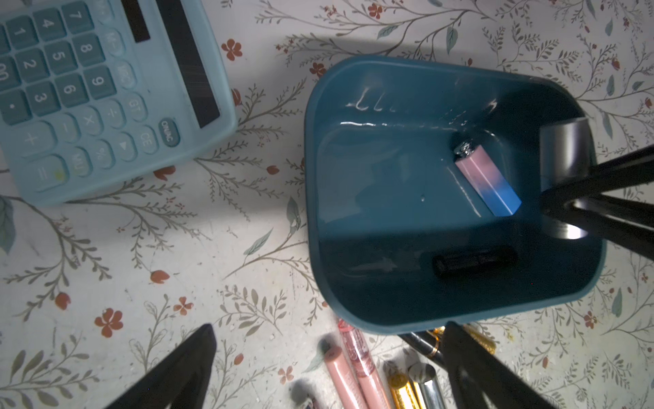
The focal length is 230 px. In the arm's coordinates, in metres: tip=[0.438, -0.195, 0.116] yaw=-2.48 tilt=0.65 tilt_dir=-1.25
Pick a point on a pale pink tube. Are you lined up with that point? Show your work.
Pale pink tube: at (343, 374)
Spot straight below the gripper: (297, 287)
Gap right in the image ≈ 0.035 m
Gap up in the image ≈ -0.059 m
Image right, in the arm's axes = (cos(yaw), sin(yaw)) = (cos(-2.48), sin(-2.48)) = (-0.789, -0.614)
Image up, in the arm's axes = (-sin(yaw), cos(yaw)) = (0.614, -0.789)
Move = gap right × image right + gap up × image up = 0.035 × (-0.789, -0.614) + (-0.059) × (0.614, -0.789) = (-0.064, 0.025) m
New position = tip + move = (0.438, -0.195) + (-0.064, 0.025) = (0.374, -0.170) m
Length of the move = √((-0.064)² + 0.025²) = 0.069 m
Lined up (within 0.02 m)? 0.069 ≥ 0.02, so no
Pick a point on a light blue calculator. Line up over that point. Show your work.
Light blue calculator: at (117, 103)
Spot straight below the gripper: (297, 287)
Gap right in the image ≈ -0.123 m
Gap up in the image ≈ 0.120 m
Image right, in the arm's axes = (cos(yaw), sin(yaw)) = (cos(-2.48), sin(-2.48)) = (-0.789, -0.614)
Image up, in the arm's axes = (-sin(yaw), cos(yaw)) = (0.614, -0.789)
Move = gap right × image right + gap up × image up = -0.123 × (-0.789, -0.614) + 0.120 × (0.614, -0.789) = (0.171, -0.019) m
New position = tip + move = (0.438, -0.195) + (0.171, -0.019) = (0.609, -0.214) m
Length of the move = √(0.171² + (-0.019)²) = 0.172 m
Lined up already (within 0.02 m)? 0.172 ≥ 0.02, so no
